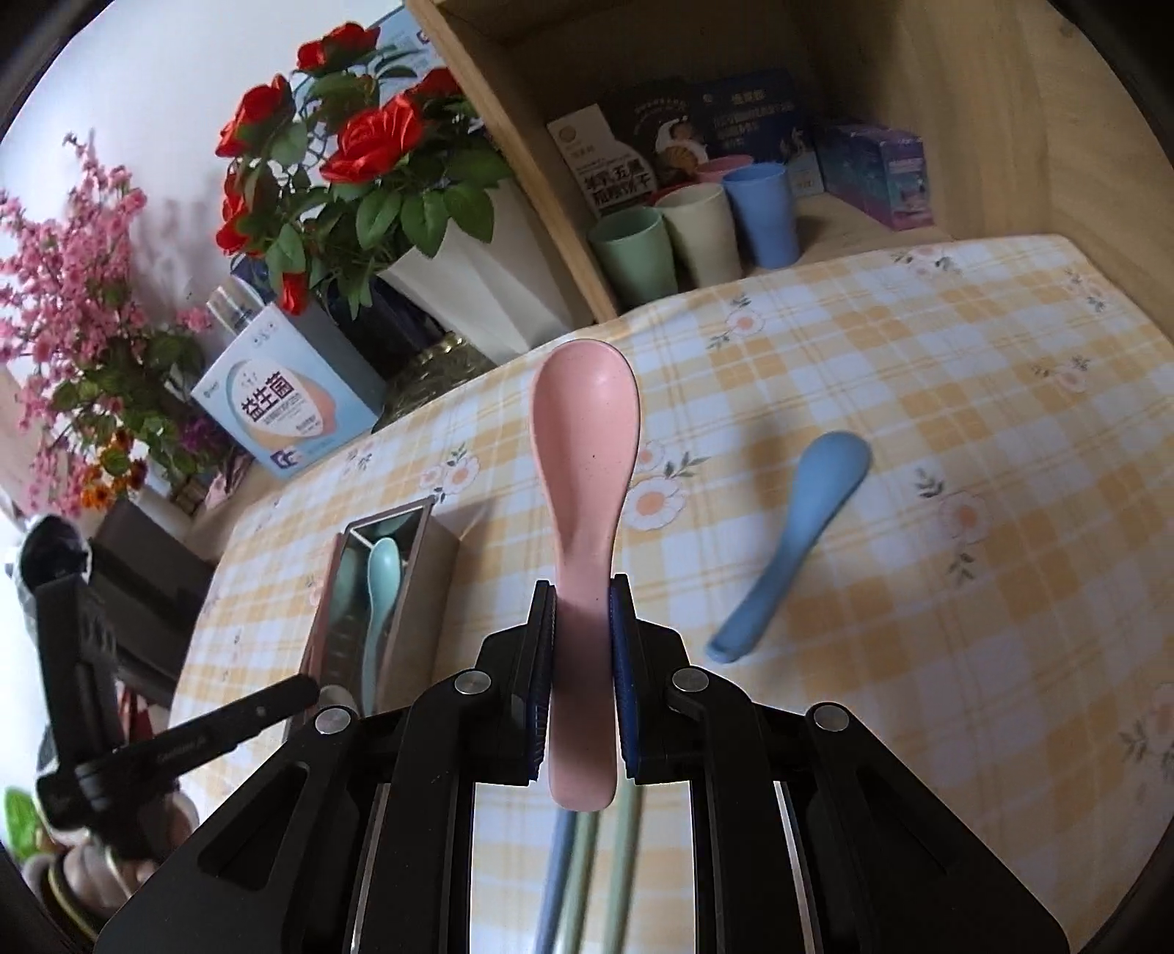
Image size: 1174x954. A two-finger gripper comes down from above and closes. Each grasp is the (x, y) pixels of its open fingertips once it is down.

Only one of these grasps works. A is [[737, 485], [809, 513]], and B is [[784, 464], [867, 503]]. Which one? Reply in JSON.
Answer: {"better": "B", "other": "finger_hits_object"}

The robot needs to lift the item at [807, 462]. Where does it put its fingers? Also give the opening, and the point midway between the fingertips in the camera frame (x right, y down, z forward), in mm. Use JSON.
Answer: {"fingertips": [[754, 476], [880, 529]], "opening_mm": 77, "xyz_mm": [120, 7, 208]}

